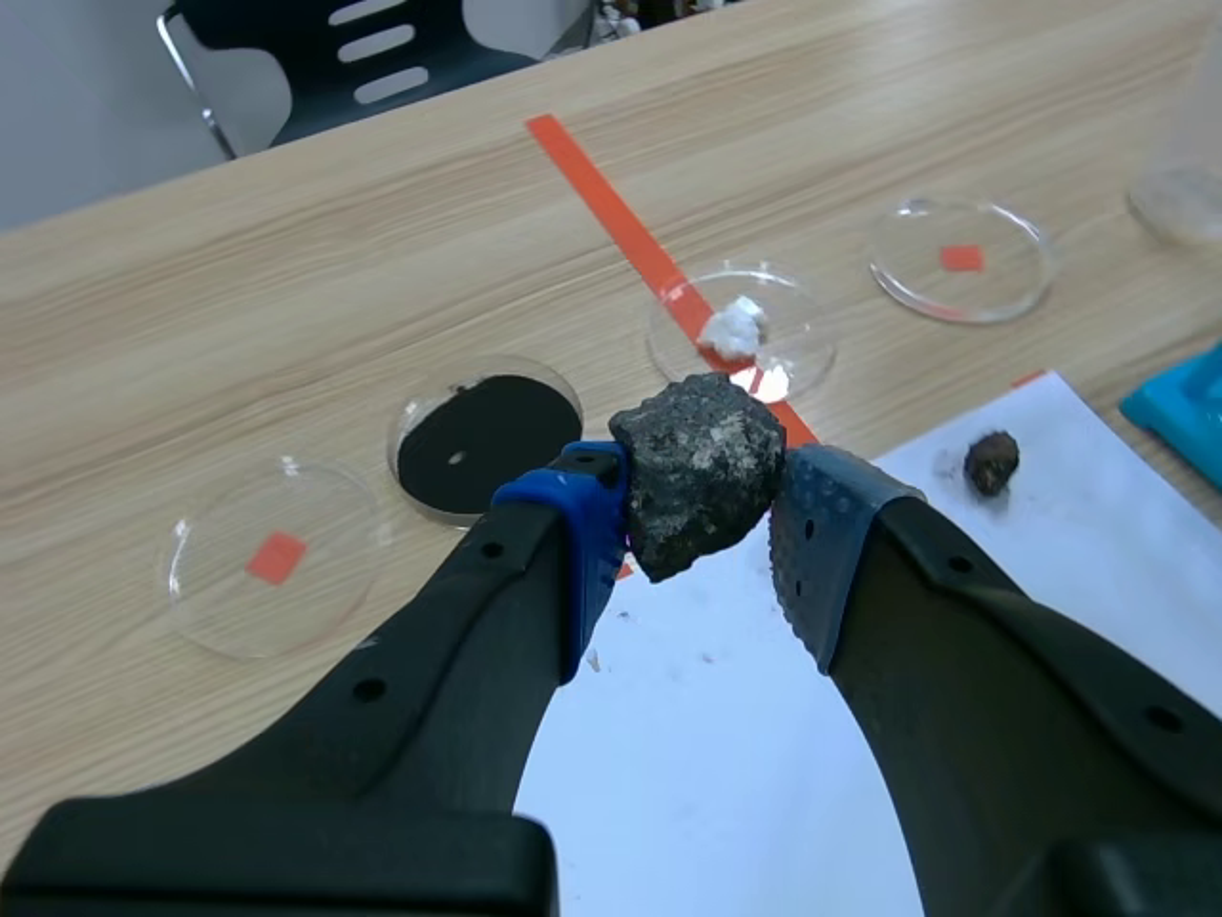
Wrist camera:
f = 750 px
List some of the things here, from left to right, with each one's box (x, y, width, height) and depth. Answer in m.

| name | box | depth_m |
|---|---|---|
| clear petri dish | [164, 457, 222, 200] | 0.315 |
| clear petri dish | [388, 355, 196, 172] | 0.343 |
| white paper sheet | [517, 374, 705, 543] | 0.259 |
| clear petri dish | [647, 260, 189, 143] | 0.362 |
| white powder clump | [697, 296, 71, 65] | 0.352 |
| clear petri dish | [869, 199, 185, 126] | 0.390 |
| small brown rock | [964, 432, 56, 65] | 0.301 |

